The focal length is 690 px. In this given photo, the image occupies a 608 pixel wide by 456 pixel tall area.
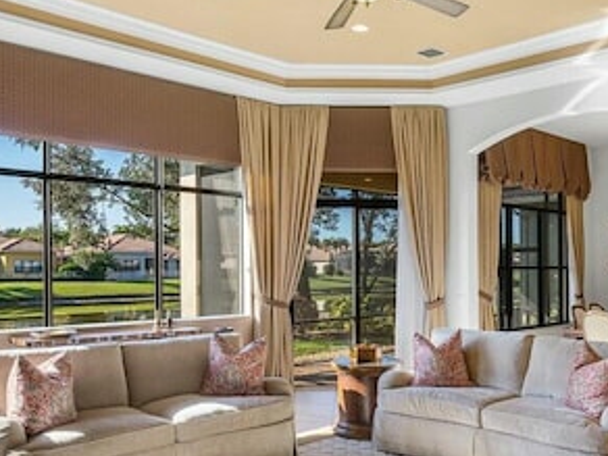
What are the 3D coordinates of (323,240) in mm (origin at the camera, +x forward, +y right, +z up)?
(8538, 265, -166)

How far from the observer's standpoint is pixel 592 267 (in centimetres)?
1002

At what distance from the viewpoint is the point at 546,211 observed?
389 inches

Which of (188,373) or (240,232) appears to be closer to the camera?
(188,373)

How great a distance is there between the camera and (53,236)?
672 centimetres

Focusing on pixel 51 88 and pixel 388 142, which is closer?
pixel 51 88

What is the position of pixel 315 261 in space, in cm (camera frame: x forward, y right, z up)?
(849, 16, -42)

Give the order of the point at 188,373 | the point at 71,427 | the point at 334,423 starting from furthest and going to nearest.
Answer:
1. the point at 334,423
2. the point at 188,373
3. the point at 71,427

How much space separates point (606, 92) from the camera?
6.25 m

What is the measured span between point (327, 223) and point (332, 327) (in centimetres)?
128

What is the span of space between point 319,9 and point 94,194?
2.88 m

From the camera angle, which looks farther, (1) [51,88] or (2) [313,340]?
(2) [313,340]

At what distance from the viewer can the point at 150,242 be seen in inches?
292

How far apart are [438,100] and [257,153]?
2.06 metres

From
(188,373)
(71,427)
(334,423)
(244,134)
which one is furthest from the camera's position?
(244,134)

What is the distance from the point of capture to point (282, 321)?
7539 millimetres

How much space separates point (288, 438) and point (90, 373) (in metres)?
1.42

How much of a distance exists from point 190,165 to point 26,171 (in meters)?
1.72

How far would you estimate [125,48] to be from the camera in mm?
6368

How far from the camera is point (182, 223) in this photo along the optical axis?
25.3 ft

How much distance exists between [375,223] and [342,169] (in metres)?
1.19

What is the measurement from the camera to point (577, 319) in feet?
28.7

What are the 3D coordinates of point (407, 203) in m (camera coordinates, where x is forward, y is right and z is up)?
(7.58, 1.15, 0.27)
